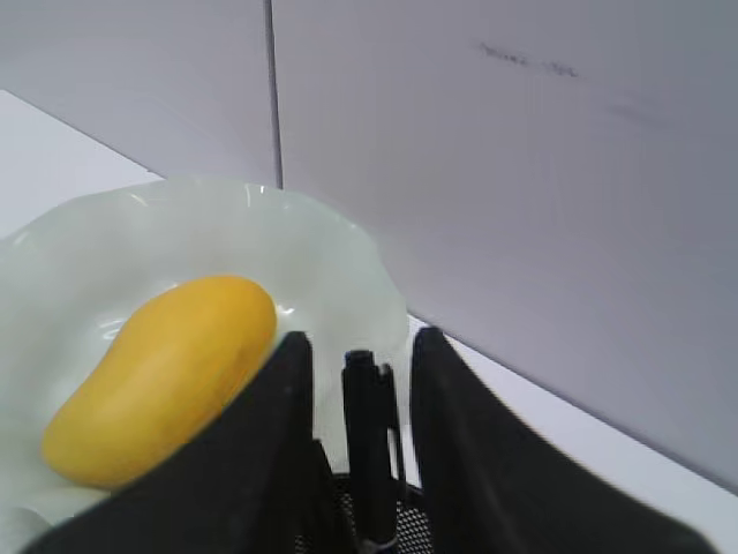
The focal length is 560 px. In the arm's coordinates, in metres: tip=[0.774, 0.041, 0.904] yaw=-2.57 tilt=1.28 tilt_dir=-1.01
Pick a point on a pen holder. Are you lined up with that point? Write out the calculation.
Pen holder: pixel (411, 525)
Where the gripper would land if lowered straight down: (365, 374)
Error right in the image ≈ 0.020 m
Error up in the image ≈ 0.020 m, after correcting for the viewing angle (in raw pixels, the point is below the landing spot)
Image right, in the arm's axes = (cos(yaw), sin(yaw)) = (cos(-2.57), sin(-2.57)) = (-0.841, -0.541)
Image up, in the arm's axes = (-sin(yaw), cos(yaw)) = (0.541, -0.841)
Move = error right × image right + error up × image up = 0.020 × (-0.841, -0.541) + 0.020 × (0.541, -0.841) = (-0.006, -0.028) m
Target = tip + move = (0.774, 0.041) + (-0.006, -0.028) = (0.768, 0.013) m
Distance to move = √((-0.006)² + (-0.028)²) = 0.029 m
Lined up (within 0.02 m)? 0.029 ≥ 0.02, so no
